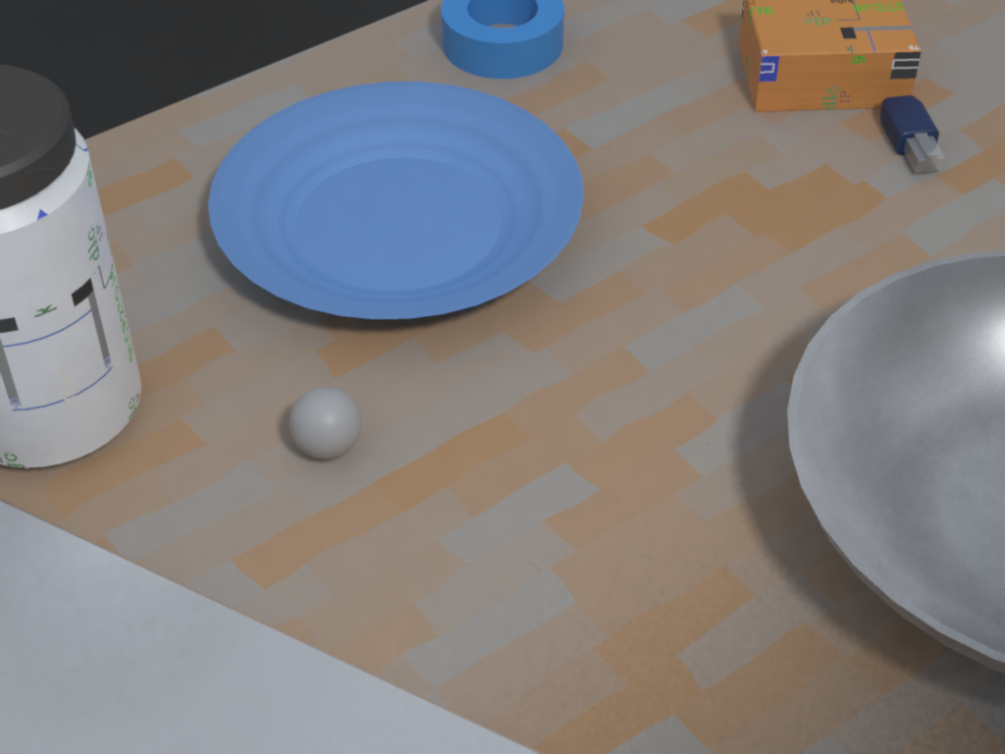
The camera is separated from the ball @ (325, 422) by 56 centimetres.
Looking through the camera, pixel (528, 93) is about 73 centimetres away.
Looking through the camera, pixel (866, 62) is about 70 centimetres away.
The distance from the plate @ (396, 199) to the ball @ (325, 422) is 14 centimetres.
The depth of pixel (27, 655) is 51 centimetres.
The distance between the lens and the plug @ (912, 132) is 69 centimetres.
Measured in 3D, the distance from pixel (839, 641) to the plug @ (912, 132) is 26 centimetres.
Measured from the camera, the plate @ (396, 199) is 67 centimetres away.
